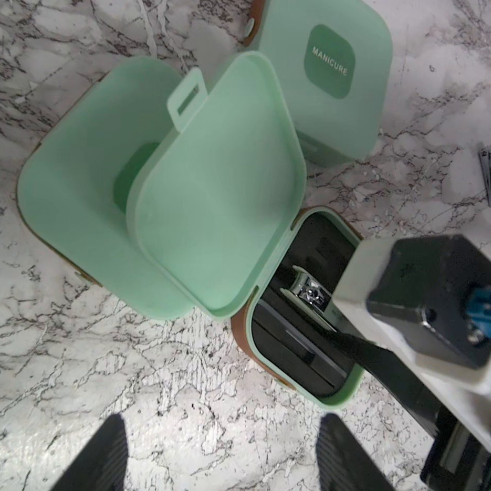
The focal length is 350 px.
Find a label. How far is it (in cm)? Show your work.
Pixel: (328, 61)
Endpoints: (323, 90), (335, 32)
Size in pixels = sqrt((335 - 323)**2 + (90 - 32)**2) = 59 px
Real size ~ 3.9 cm
Distance = focal length * real size / size in pixels = 350 * 3.9 / 59 = 23.1 cm
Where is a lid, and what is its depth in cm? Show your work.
Pixel: (220, 183)
Endpoints: (179, 286), (271, 64)
Size in pixels = sqrt((271 - 179)**2 + (286 - 64)**2) = 240 px
Real size ~ 10.7 cm
Distance = focal length * real size / size in pixels = 350 * 10.7 / 240 = 15.6 cm
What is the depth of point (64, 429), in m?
0.184
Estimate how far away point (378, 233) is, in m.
0.281
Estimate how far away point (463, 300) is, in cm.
10.5
